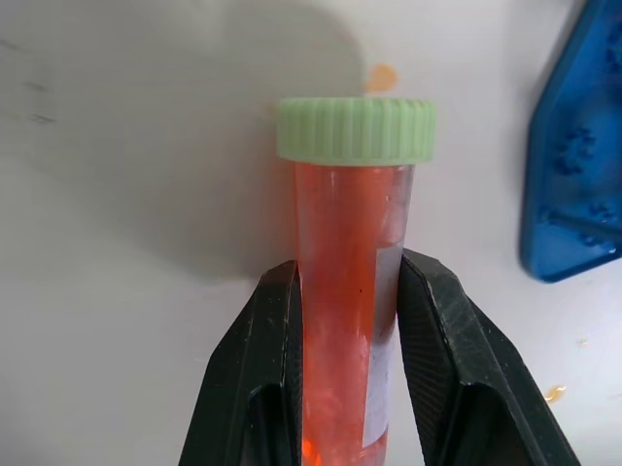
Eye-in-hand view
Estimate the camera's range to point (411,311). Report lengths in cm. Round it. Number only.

8

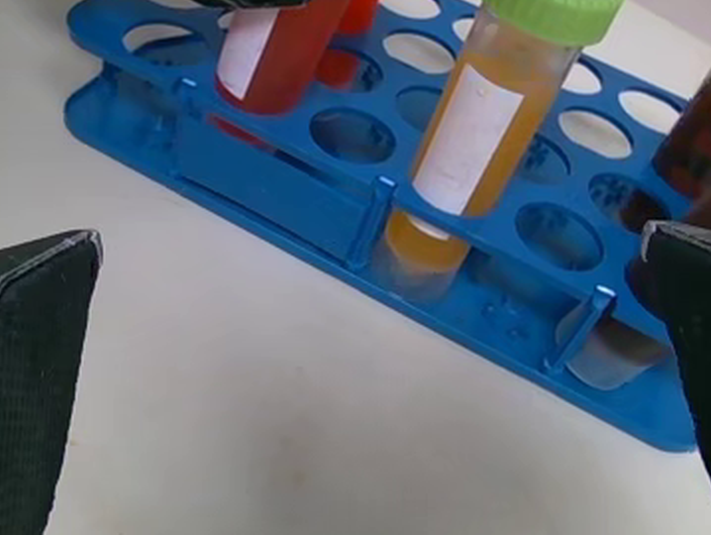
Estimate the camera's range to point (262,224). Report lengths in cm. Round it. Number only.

26

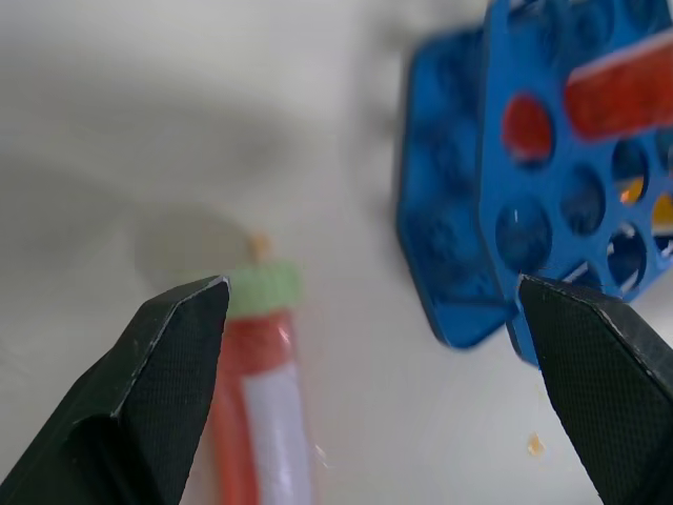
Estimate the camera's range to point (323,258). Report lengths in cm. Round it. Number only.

15

